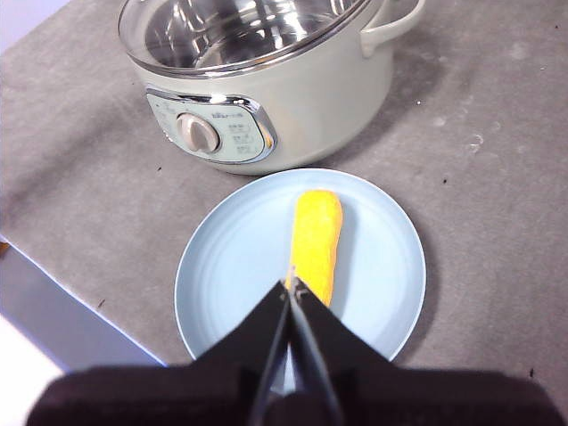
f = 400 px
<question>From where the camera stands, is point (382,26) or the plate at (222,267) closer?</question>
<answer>Point (382,26)</answer>
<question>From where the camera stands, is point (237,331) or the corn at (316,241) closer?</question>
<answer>Point (237,331)</answer>
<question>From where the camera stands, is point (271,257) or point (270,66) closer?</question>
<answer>Point (270,66)</answer>
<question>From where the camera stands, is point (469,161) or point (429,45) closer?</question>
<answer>Point (469,161)</answer>
